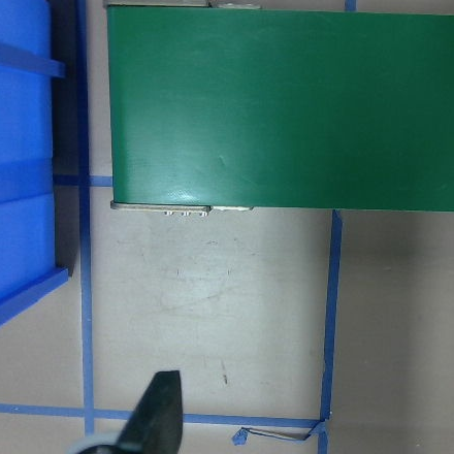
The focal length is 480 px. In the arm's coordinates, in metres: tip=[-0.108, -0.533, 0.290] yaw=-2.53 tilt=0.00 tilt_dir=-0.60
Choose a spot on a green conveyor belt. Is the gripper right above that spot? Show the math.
Green conveyor belt: pixel (375, 114)
Going straight down, the gripper lands at: (310, 234)
Offset right in the picture ≈ 0.050 m
Offset up in the picture ≈ 0.106 m
Picture right, in the arm's axes = (cos(yaw), sin(yaw)) = (cos(-2.53), sin(-2.53)) = (-0.819, -0.574)
Picture up, in the arm's axes = (-sin(yaw), cos(yaw)) = (0.574, -0.819)
Move = offset right * picture right + offset up * picture up = 0.050 * (-0.819, -0.574) + 0.106 * (0.574, -0.819) = (0.020, -0.116) m
New position = tip + move = (-0.108, -0.533) + (0.020, -0.116) = (-0.088, -0.649) m
Length of the move = sqrt(0.020^2 + (-0.116)^2) = 0.118 m
Lined up (within 0.02 m)? 0.118 >= 0.02, so no
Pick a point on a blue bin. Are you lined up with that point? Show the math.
Blue bin: pixel (3, 165)
Going straight down, the gripper lands at: (310, 234)
Offset right in the picture ≈ -0.236 m
Offset up in the picture ≈ 0.071 m
Picture right, in the arm's axes = (cos(yaw), sin(yaw)) = (cos(-2.53), sin(-2.53)) = (-0.819, -0.574)
Picture up, in the arm's axes = (-sin(yaw), cos(yaw)) = (0.574, -0.819)
Move = offset right * picture right + offset up * picture up = -0.236 * (-0.819, -0.574) + 0.071 * (0.574, -0.819) = (0.234, 0.077) m
New position = tip + move = (-0.108, -0.533) + (0.234, 0.077) = (0.126, -0.456) m
Length of the move = sqrt(0.234^2 + 0.077^2) = 0.246 m
Lined up (within 0.02 m)? 0.246 >= 0.02, so no
